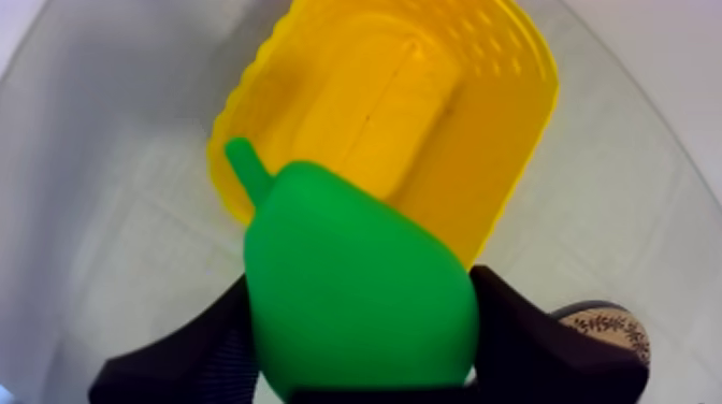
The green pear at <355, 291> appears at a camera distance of 4.1in.
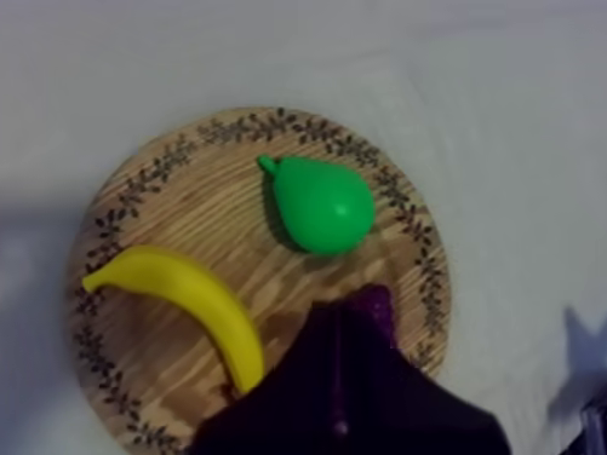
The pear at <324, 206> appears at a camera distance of 13.6in.
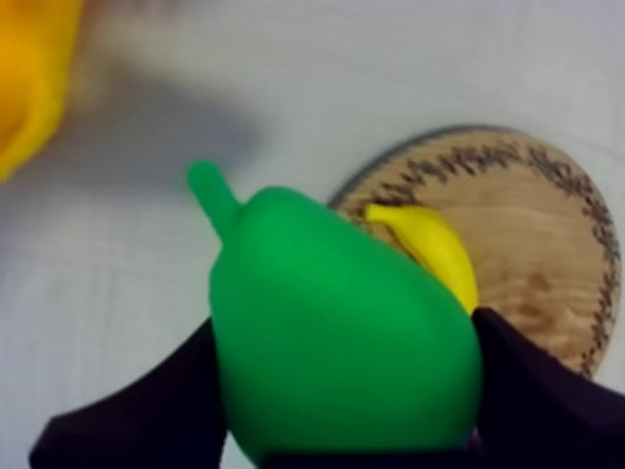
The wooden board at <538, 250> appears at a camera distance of 15.4in.
